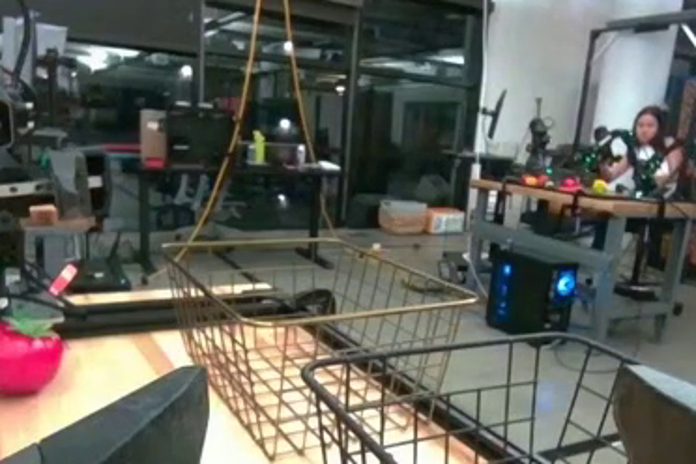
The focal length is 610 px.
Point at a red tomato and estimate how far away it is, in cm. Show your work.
Pixel: (21, 348)
Edges: (19, 320), (19, 393)
Apparent size = 393 − 320 = 73 px
Real size ≈ 6.6 cm
Distance from the camera = focal length × real size / apparent size = 610 × 6.6 / 73 = 55.2 cm
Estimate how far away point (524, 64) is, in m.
4.799
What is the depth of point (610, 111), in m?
4.814
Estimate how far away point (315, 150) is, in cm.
469.4
